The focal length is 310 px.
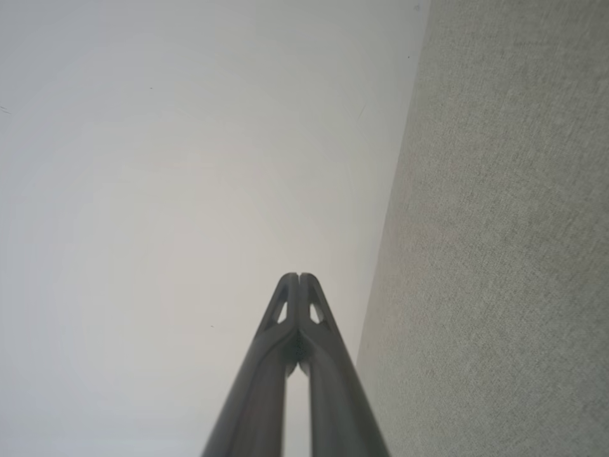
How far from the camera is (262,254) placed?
61.9 centimetres

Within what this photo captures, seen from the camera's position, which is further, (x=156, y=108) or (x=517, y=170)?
(x=156, y=108)

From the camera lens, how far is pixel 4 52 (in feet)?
1.433

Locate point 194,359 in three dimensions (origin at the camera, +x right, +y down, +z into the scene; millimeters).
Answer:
(-261, 312, 738)

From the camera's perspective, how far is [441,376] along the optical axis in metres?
0.246

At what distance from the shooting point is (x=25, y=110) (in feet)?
1.560

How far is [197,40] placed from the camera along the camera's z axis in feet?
1.527

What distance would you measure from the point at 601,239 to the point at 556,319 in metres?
0.043

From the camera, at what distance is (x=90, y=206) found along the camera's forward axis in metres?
0.556

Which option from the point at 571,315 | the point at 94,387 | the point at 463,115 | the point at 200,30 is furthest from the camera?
the point at 94,387

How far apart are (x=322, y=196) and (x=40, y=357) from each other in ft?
2.458

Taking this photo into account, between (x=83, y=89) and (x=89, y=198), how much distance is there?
18.5 cm

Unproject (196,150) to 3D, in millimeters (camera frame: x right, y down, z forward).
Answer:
(-187, -134, 537)

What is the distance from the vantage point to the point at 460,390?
0.725ft

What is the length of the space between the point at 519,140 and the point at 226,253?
1.749 ft

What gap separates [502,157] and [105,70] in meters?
0.543

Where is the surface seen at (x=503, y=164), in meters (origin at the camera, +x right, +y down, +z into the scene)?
(0.114, -0.037, 0.182)

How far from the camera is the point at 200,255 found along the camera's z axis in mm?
623

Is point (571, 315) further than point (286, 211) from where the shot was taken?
No

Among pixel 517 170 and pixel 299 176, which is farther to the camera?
pixel 299 176

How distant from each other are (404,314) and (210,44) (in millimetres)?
464

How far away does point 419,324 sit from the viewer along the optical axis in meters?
0.285

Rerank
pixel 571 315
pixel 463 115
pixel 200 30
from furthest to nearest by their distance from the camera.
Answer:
pixel 200 30 > pixel 463 115 > pixel 571 315
